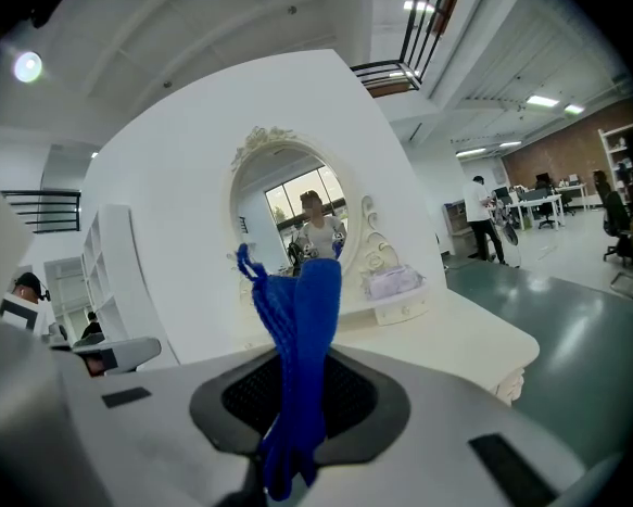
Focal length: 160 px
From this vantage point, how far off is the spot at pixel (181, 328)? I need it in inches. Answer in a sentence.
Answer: The distance between the lens and the spot at pixel (181, 328) is 29.9 inches.
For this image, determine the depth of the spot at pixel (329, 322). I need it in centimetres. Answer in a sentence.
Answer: The camera is separated from the spot at pixel (329, 322) by 8.6 centimetres.
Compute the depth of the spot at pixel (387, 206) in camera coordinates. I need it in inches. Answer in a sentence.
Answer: The distance from the camera to the spot at pixel (387, 206) is 21.2 inches.
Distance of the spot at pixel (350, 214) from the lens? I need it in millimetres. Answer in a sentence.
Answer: The camera sees the spot at pixel (350, 214) at a depth of 545 millimetres.
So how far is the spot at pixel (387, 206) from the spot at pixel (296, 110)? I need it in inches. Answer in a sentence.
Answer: The spot at pixel (387, 206) and the spot at pixel (296, 110) sit about 21.0 inches from each other.
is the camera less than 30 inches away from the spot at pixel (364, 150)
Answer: yes
